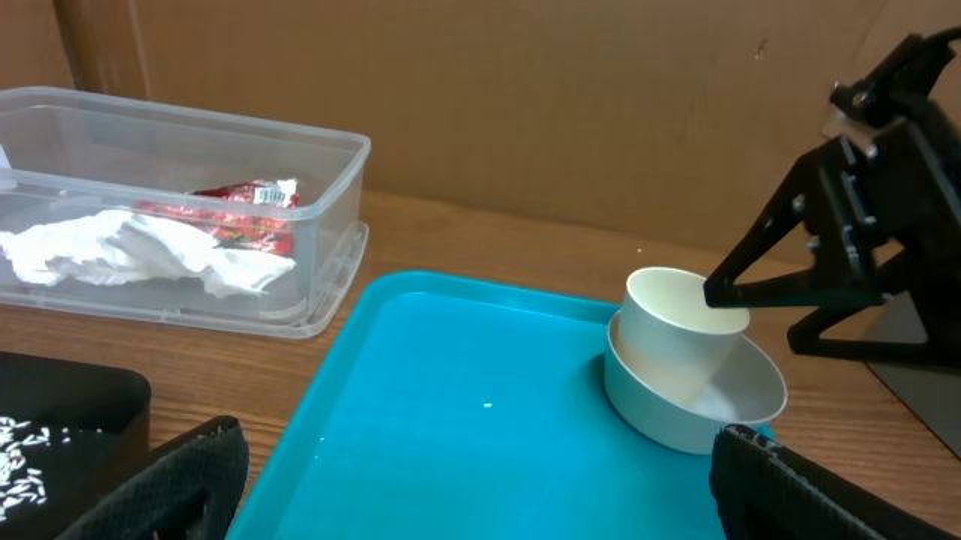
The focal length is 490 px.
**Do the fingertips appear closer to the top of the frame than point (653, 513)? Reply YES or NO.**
YES.

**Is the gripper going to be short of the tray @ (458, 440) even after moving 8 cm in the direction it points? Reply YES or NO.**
YES.

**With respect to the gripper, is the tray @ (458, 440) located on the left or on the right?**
Should be left.

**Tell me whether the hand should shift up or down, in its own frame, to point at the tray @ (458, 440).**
For pointing at the tray @ (458, 440), the required vertical shift in the tool frame is down.

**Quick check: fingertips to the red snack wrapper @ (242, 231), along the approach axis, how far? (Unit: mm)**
Approximately 229 mm.

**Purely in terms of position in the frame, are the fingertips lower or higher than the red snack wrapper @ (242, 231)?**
In the frame, the fingertips appear lower than the red snack wrapper @ (242, 231).

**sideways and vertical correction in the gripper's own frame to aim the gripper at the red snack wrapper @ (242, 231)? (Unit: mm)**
The gripper should go 158 mm to the left and 45 mm down.

